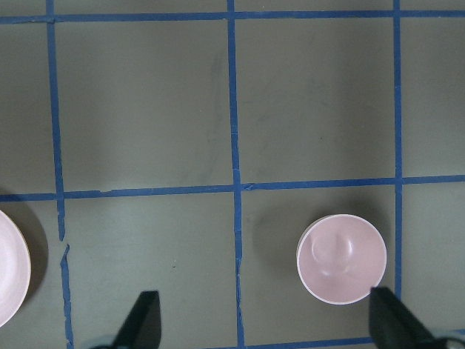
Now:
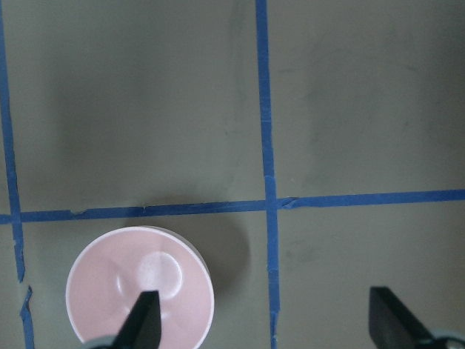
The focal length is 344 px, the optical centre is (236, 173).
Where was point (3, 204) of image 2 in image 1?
[51, 186]
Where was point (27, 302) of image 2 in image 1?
[65, 255]
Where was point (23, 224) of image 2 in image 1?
[65, 200]
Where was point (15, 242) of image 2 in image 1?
[58, 213]
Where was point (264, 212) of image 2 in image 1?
[232, 192]
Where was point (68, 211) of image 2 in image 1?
[98, 191]
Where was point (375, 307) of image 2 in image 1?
on the gripper
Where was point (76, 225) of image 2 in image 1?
[104, 201]
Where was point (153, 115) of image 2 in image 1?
[160, 127]
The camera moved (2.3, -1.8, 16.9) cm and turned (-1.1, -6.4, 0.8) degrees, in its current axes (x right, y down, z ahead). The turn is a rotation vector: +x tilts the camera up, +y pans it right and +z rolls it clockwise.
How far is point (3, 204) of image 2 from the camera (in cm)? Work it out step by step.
Same point in image 1: (51, 186)
Lens distortion: small
Corrected for the turn = (51, 186) rotated by (1.1, 6.4, -0.8) degrees = (98, 181)
Disparity in x = 98 - 3 = 95 px
Pixels from centre = 98 - 236 = -138 px
Depth = (focal length × move right - pixels from centre × move ahead) / disparity = (344 × 2.3 - (-138) × 16.9) / 95 = (791.2 - (-2332.2)) / 95 = 3123.4 / 95 = 32.9 cm
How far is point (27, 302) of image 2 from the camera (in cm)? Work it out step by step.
Same point in image 1: (65, 255)
Lens distortion: small
Corrected for the turn = (65, 255) rotated by (1.1, 6.4, -0.8) degrees = (112, 246)
Disparity in x = 112 - 27 = 85 px
Pixels from centre = 112 - 236 = -124 px
Depth = (focal length × move right - pixels from centre × move ahead) / disparity = (344 × 2.3 - (-124) × 16.9) / 85 = (791.2 - (-2095.6)) / 85 = 2886.8 / 85 = 34.0 cm
